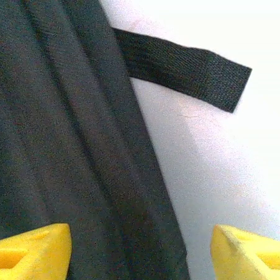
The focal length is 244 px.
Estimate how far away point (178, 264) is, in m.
0.141
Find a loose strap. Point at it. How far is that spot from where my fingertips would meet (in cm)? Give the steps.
Where the fingertips would meet: at (141, 236), depth ≈ 9.4 cm
Loose strap: at (188, 65), depth ≈ 13.9 cm
Ahead = object depth − fingertip depth = 13.9 − 9.4 = 4.5 cm
Right of the fingertips ≈ 2.8 cm
Down from the fingertips ≈ -8.1 cm
Total distance = √(ahead² + right² + down²) = √(4.5² + 2.8² + (-8.1)²) = 9.7 cm
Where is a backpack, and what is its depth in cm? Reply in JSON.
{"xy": [33, 124], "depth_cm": 14.1}
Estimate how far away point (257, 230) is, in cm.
13.1
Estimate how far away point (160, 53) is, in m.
0.145
